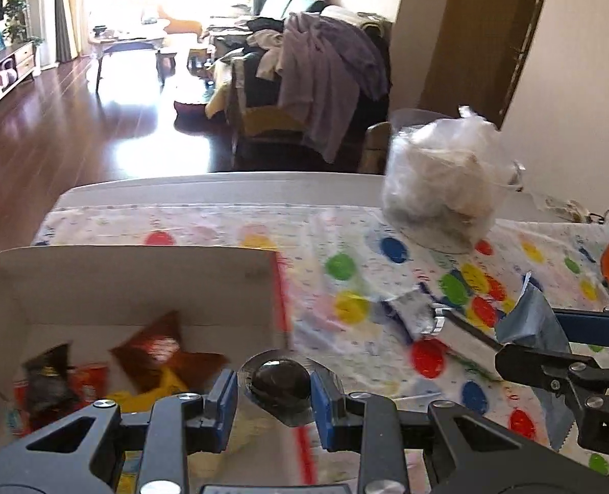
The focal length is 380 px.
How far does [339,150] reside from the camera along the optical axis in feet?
6.896

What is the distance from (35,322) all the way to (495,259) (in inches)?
25.64

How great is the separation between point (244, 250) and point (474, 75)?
2.502 metres

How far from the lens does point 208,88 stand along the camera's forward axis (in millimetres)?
2627

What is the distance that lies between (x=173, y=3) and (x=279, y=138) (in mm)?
3020

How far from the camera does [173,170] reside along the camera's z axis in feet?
6.593

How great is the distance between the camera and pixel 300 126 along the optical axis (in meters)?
1.984

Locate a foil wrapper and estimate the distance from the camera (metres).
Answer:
[413, 312], 0.431 metres

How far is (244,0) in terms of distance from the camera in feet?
12.517

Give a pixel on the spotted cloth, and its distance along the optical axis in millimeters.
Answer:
(380, 254), 524 millimeters

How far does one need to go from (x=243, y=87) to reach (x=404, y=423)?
6.349 ft

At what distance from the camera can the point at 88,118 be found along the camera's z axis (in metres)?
2.441

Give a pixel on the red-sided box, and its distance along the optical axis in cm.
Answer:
[125, 274], 32.3 cm

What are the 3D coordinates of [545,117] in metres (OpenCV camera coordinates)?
(0.809, -0.454, 1.043)

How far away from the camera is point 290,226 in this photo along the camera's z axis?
536mm

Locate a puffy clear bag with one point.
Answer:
(441,187)

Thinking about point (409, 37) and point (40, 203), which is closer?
point (40, 203)

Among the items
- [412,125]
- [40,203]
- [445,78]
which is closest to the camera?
[412,125]

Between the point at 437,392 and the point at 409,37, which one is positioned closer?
the point at 437,392

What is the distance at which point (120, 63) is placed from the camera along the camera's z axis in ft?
10.178

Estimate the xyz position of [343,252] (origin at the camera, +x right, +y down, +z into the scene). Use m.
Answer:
(0.052, 0.007, 0.511)
